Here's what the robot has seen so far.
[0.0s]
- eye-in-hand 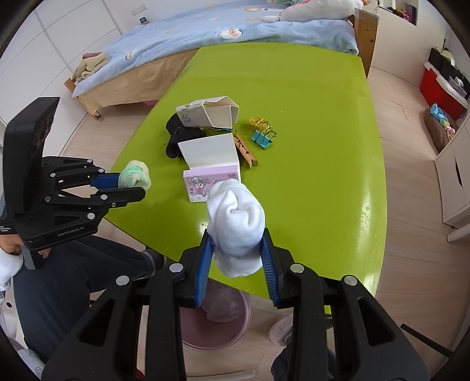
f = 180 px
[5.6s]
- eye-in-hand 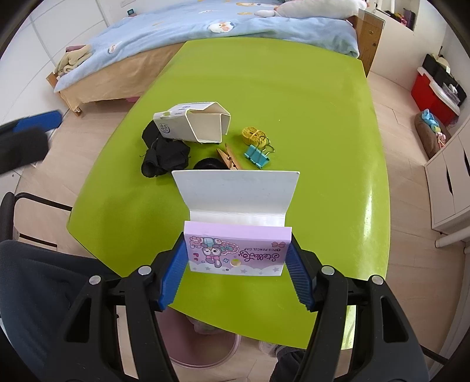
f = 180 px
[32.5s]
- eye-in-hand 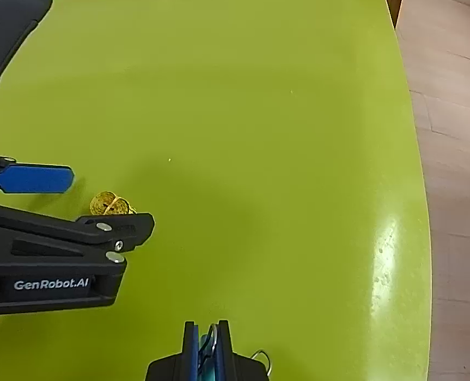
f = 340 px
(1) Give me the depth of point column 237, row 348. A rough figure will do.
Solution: Looks like 156 millimetres.
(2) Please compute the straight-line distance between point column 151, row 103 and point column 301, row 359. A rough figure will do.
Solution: The distance is about 204 millimetres.
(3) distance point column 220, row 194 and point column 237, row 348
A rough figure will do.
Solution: My estimate is 90 millimetres.
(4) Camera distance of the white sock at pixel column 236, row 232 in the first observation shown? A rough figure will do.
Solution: Somewhere near 91 millimetres.
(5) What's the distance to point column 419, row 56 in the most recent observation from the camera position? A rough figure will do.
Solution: Around 843 millimetres.
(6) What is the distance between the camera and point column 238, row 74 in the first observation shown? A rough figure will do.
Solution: Estimated at 324 millimetres.
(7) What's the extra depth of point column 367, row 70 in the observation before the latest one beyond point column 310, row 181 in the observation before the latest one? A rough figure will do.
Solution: It's 133 millimetres farther away.
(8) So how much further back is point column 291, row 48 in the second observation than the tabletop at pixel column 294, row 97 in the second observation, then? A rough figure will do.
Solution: Depth difference is 76 millimetres.
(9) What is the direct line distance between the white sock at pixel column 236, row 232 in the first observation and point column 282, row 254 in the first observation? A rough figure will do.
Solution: approx 28 millimetres
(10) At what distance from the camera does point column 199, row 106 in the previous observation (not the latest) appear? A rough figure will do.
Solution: I'd say 158 millimetres.
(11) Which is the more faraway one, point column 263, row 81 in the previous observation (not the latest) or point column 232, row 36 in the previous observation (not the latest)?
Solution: Point column 232, row 36 in the previous observation (not the latest), it's more distant.
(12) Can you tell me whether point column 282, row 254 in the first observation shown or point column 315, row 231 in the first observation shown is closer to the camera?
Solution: The closer one is point column 282, row 254 in the first observation shown.
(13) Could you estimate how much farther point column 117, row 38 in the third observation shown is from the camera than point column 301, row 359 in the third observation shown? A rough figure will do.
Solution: 154 millimetres behind.
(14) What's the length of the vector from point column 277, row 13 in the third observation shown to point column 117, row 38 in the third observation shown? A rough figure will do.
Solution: Straight line: 161 millimetres.
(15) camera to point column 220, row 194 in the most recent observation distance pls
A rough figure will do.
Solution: That's 202 millimetres.
